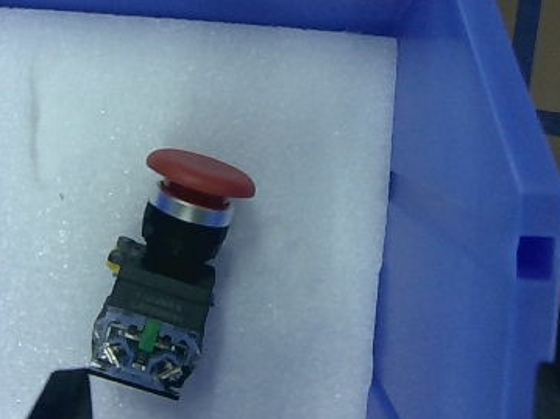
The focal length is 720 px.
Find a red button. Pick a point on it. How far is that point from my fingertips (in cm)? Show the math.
Where the fingertips would meet: at (306, 383), depth ≈ 16.0 cm
Red button: at (203, 175), depth ≈ 23.5 cm
Ahead = object depth - fingertip depth = 23.5 - 16.0 = 7.5 cm
Right of the fingertips ≈ -2.8 cm
Down from the fingertips ≈ -4.1 cm
Total distance = sqrt(ahead^2 + right^2 + down^2) = sqrt(7.5^2 + (-2.8)^2 + (-4.1)^2) = 9.0 cm
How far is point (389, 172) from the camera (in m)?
0.274
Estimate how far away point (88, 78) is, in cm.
26.6
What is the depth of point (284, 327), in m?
0.275
